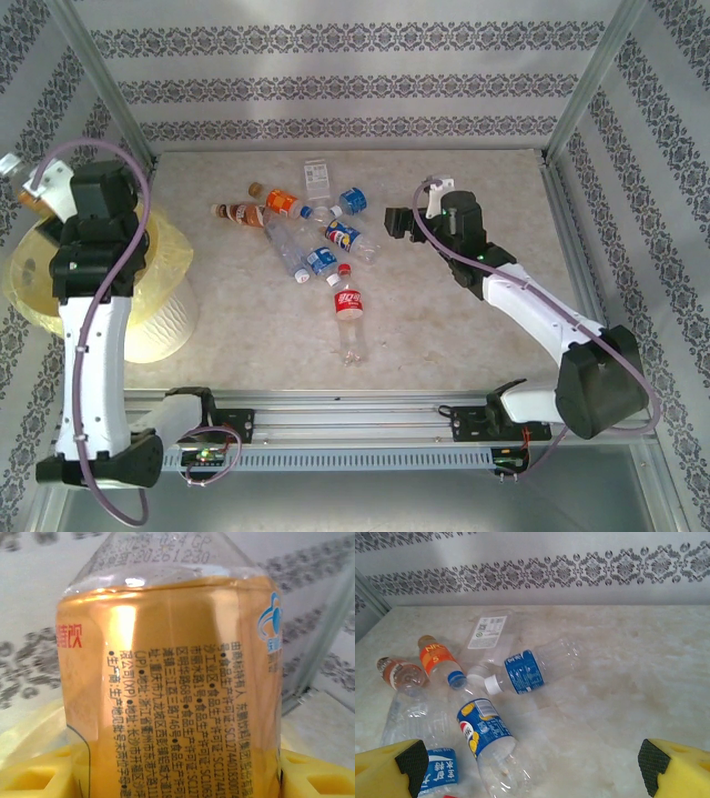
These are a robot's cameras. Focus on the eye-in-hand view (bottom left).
Question: Camera-wise, the surface at (40, 608) or the surface at (278, 748), which is closer?
Answer: The surface at (278, 748)

Question: Can you tell how far the orange-labelled bottle at (172, 703) is from the camera?
Answer: 0.058 metres

Question: distance from camera to the surface at (348, 600)?
Answer: 0.512 metres

